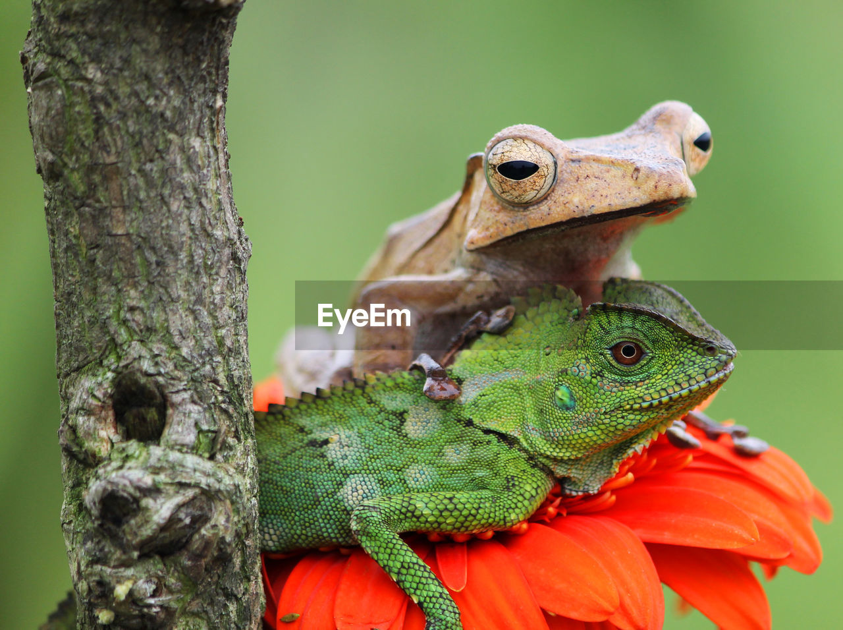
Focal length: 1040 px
Question: What's the distance to the surface at 211,211 from the camera position? Roughly is fine. Tell me briefly.
Answer: The surface at 211,211 lies at roughly 11 centimetres from the camera.

Question: Is it the case that the surface at 207,80 is closer to the camera than the brown frog?
Answer: yes

Question: Check: the flower petal at pixel 682,517 nearer than 30 centimetres to camera?
Answer: yes

